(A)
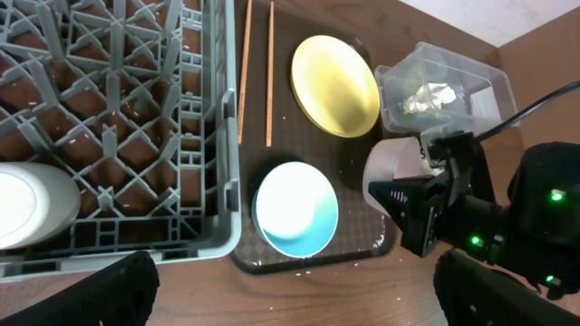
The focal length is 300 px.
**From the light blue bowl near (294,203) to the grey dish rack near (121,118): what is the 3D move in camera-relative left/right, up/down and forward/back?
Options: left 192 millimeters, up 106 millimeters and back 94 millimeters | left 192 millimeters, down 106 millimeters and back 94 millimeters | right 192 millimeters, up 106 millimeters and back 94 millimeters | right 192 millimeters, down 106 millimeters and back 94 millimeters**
left 192 millimeters, up 106 millimeters and back 94 millimeters

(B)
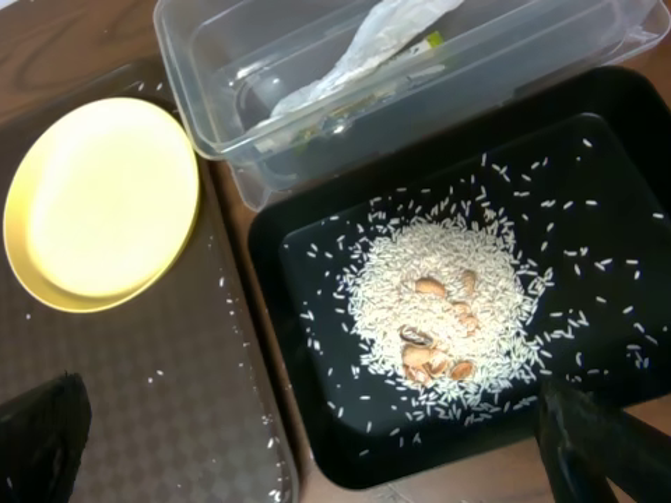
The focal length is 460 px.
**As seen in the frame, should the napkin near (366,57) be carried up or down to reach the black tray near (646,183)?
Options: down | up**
down

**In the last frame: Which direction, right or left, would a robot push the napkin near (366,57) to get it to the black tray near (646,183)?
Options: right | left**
right

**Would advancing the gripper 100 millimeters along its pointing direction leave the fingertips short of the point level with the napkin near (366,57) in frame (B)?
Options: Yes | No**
Yes

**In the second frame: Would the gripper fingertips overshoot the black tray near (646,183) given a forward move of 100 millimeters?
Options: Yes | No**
No

